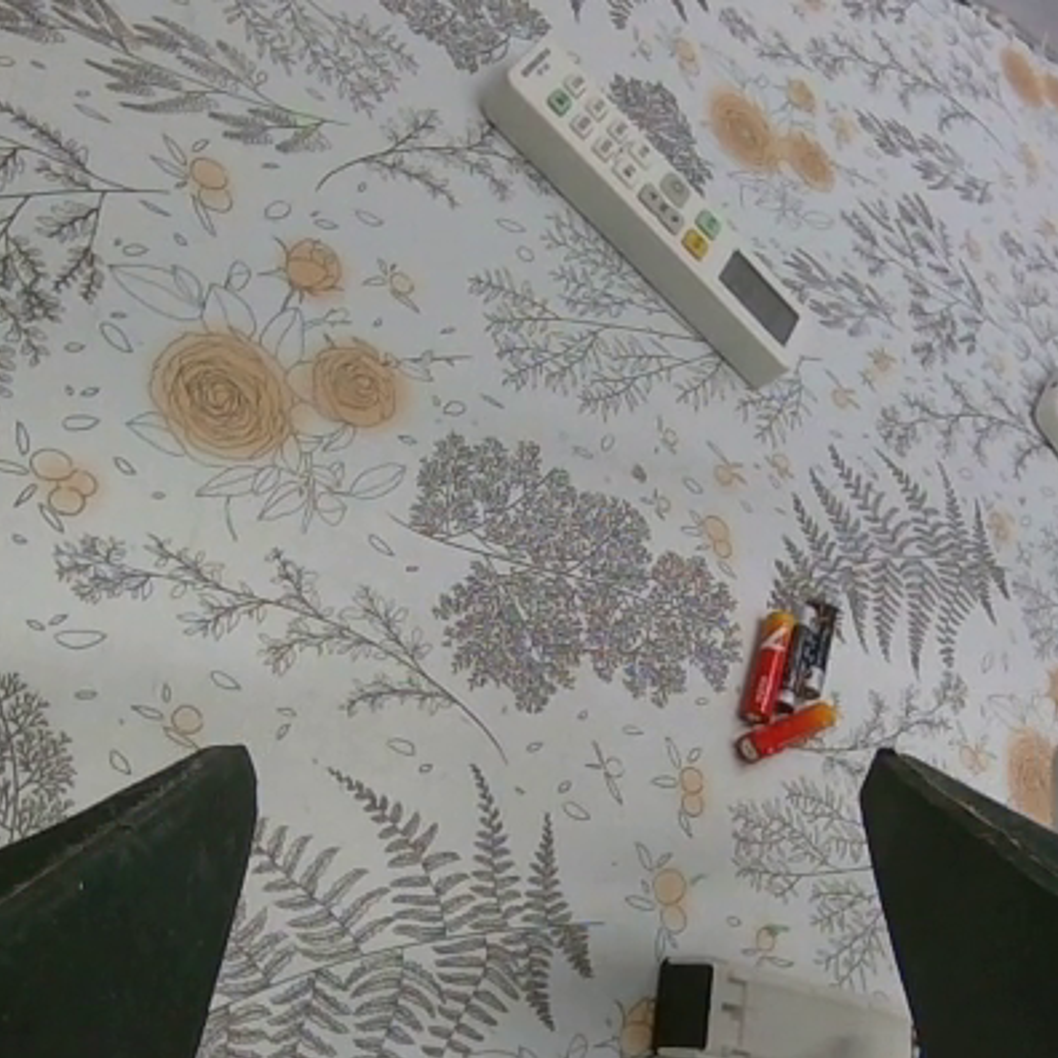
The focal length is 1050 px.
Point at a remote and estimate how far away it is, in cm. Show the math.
Pixel: (546, 105)
Opposite edges: (510, 67), (795, 360)
Apparent size = sqrt((795 - 510)^2 + (360 - 67)^2) = 409 px
Physical size ≈ 14.7 cm
Depth = focal length * physical size / apparent size = 1050 * 14.7 / 409 = 37.7 cm
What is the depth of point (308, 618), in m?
0.288
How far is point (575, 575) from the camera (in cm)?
34.2
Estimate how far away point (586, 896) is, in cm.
31.4
